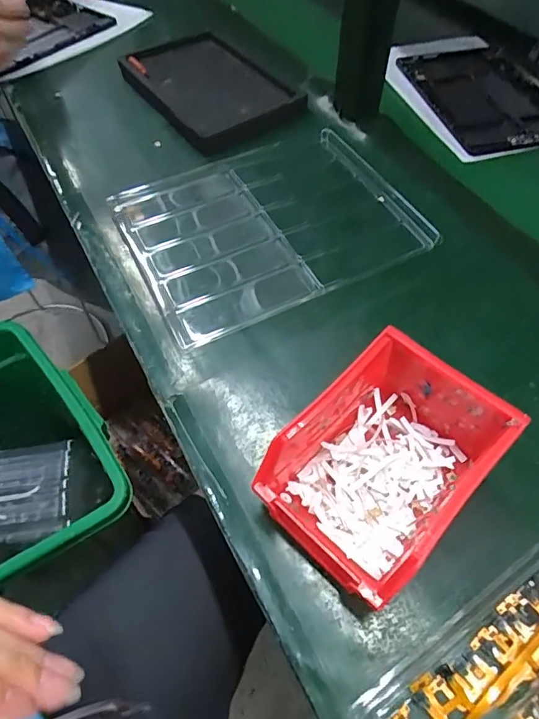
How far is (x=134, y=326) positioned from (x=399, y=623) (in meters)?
0.305

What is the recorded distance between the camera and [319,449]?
34.7cm

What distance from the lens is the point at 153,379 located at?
1.292 ft

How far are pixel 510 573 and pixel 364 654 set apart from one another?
0.107 meters

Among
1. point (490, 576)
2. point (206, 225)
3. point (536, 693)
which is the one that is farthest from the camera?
point (206, 225)

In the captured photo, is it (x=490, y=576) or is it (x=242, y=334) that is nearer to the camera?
(x=490, y=576)

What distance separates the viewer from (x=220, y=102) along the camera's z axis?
0.640m

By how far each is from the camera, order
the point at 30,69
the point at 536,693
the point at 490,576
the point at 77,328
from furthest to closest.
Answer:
1. the point at 77,328
2. the point at 30,69
3. the point at 490,576
4. the point at 536,693

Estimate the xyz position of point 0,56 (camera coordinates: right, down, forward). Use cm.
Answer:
(-39.3, -44.2, 70.1)

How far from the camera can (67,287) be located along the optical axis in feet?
3.195

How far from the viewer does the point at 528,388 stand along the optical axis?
1.280 ft

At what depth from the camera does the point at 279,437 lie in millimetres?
293

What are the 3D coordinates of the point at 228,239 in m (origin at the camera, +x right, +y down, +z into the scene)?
(-0.042, -0.122, 0.487)

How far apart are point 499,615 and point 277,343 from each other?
0.248 m

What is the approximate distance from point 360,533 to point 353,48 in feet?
1.815

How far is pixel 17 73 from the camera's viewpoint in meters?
0.751

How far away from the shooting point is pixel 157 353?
405 millimetres

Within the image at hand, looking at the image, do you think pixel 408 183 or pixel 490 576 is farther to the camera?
pixel 408 183

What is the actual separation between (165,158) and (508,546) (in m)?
0.553

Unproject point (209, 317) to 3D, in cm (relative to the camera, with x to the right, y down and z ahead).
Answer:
(-5.4, -3.8, 42.9)

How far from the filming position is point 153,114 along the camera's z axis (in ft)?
2.043

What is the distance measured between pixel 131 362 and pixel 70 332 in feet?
2.202

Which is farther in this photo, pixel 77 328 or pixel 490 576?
pixel 77 328
